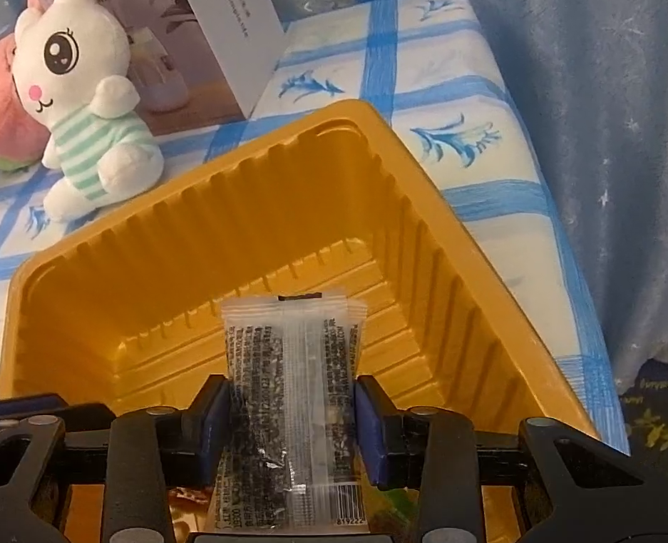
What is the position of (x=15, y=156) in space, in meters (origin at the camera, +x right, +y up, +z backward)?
(-0.325, 0.118, -0.470)

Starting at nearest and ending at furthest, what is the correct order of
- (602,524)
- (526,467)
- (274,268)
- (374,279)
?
(602,524) < (526,467) < (374,279) < (274,268)

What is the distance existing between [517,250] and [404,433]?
0.180 meters

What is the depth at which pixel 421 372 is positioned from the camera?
0.757 ft

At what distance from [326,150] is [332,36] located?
270mm

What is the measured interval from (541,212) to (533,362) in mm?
141

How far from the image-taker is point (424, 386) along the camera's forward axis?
0.744 feet

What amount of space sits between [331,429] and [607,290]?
76.0cm

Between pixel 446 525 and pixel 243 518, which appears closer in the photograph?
pixel 446 525

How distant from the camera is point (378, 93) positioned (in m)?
0.384

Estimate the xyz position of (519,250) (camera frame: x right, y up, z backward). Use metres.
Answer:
(0.093, 0.010, -0.258)

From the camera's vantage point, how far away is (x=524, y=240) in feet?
0.856

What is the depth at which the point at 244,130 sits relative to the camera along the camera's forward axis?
0.408m

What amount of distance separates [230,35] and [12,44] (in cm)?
25.2

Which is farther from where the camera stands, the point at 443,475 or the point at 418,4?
the point at 418,4

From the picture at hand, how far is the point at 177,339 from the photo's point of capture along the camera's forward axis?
0.283 meters

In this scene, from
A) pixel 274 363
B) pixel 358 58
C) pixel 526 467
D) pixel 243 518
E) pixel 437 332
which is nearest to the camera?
pixel 526 467

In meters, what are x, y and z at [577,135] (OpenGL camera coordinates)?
(0.286, 0.156, -0.565)

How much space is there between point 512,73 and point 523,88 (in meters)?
0.021

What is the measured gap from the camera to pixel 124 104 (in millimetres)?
332

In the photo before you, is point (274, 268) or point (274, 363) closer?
point (274, 363)

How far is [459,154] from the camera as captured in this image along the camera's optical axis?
1.033 feet

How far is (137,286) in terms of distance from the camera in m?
0.278
